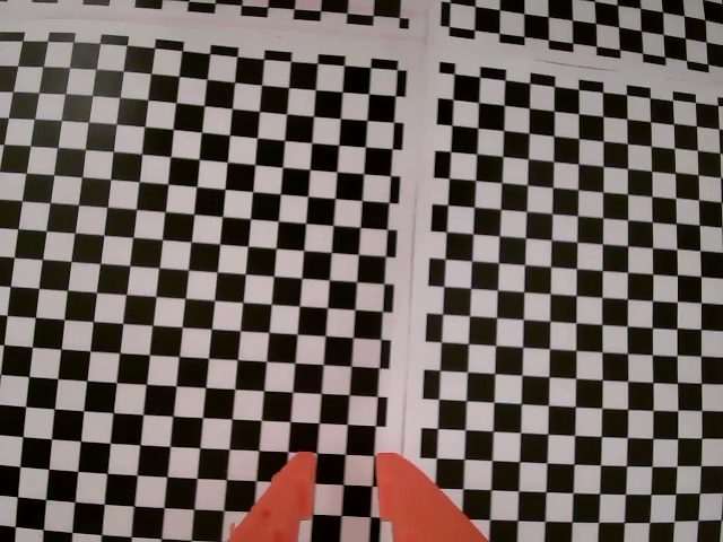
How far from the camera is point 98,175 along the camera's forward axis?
3.81 inches

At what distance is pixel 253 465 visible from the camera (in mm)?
98

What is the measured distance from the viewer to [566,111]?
10.6 centimetres

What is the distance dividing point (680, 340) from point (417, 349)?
7.2 centimetres

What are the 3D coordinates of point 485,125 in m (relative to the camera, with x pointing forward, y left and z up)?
(0.104, -0.033, 0.040)

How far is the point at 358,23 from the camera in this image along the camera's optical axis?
0.104 meters

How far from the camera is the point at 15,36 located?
9.7 cm

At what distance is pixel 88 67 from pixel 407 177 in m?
0.085

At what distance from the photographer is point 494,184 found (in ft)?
0.340

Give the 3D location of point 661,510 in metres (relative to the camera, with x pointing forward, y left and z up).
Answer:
(0.103, -0.081, -0.063)

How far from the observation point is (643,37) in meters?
0.109

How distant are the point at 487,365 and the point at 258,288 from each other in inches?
2.42

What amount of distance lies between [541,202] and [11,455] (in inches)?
5.77

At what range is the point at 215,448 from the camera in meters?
0.096

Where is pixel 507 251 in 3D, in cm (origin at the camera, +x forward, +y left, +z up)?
(10.3, -3.9, 0.7)

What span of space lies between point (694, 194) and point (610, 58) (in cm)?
4.4

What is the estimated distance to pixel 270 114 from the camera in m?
0.101

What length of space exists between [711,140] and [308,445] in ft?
0.454
